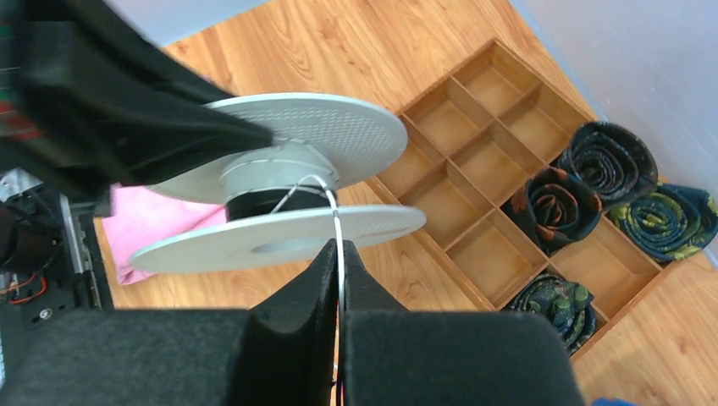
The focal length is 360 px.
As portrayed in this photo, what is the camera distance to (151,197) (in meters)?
0.490

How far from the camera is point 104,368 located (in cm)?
3.0

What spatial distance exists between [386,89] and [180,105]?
1.348 ft

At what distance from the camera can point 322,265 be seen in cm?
11.2

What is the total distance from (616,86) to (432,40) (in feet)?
0.844

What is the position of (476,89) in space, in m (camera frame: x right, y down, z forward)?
(0.174, -0.161, 0.523)

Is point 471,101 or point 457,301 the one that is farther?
point 471,101

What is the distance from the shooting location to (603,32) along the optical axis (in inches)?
17.54

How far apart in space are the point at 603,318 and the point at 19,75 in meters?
0.490

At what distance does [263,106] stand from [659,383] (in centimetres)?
51.5

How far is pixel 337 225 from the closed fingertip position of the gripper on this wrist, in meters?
0.037

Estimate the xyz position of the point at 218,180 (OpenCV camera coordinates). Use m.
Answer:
(-0.100, -0.015, 0.265)

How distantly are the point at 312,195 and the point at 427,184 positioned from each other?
28.0cm

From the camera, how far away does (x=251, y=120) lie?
20.1cm

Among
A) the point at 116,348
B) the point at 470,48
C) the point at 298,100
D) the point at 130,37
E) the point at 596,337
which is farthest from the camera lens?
the point at 470,48

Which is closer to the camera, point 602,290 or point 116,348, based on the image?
point 116,348

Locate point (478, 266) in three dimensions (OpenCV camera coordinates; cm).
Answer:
(15.4, 8.3, 45.5)

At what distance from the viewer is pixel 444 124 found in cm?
51.2

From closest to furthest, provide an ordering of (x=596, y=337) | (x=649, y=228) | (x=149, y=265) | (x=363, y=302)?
1. (x=363, y=302)
2. (x=149, y=265)
3. (x=596, y=337)
4. (x=649, y=228)

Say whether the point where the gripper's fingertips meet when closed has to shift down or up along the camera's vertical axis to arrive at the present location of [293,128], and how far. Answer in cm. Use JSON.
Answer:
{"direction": "up", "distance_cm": 6.3}

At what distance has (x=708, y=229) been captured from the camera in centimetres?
39.0

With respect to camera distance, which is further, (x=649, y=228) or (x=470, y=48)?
(x=470, y=48)

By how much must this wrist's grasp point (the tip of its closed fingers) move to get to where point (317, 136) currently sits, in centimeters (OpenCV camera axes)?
(-1.9, -6.1, 8.4)

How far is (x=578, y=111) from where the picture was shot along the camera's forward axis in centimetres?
45.6

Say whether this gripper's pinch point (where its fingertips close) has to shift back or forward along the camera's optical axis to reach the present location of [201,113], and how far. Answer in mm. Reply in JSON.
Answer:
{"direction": "forward", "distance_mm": 27}

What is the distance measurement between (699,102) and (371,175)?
36.0 cm

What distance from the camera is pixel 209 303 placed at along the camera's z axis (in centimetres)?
47.1
